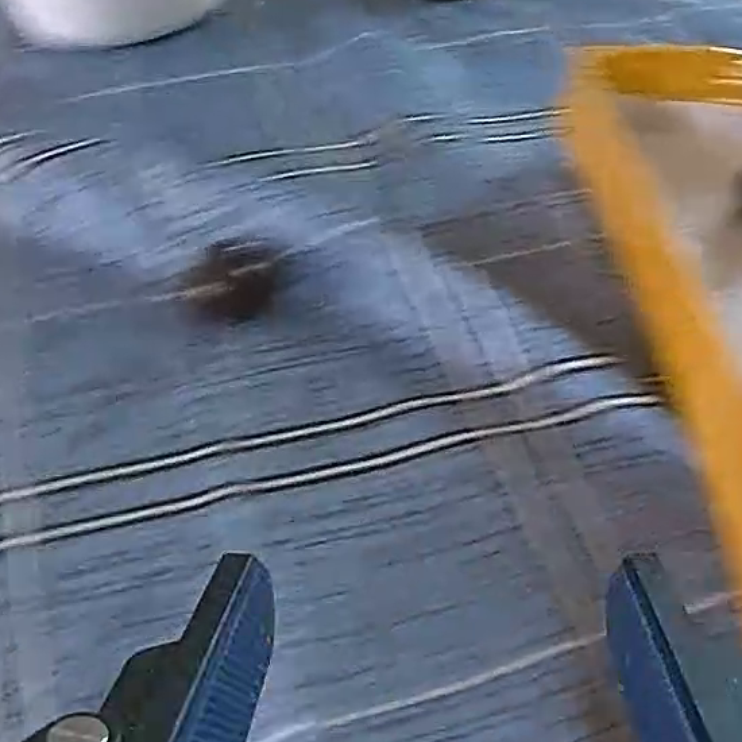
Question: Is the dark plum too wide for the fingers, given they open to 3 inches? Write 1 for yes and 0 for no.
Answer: 0

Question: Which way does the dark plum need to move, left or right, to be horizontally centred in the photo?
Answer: right

